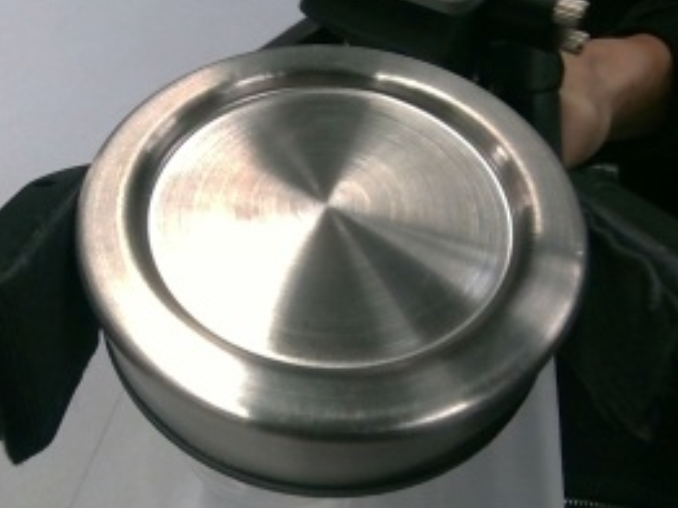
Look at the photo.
Not the length, the width: how wide is the round brushed-steel lid located at (x=329, y=221)? (in centimeters) Roughly is fine.
7
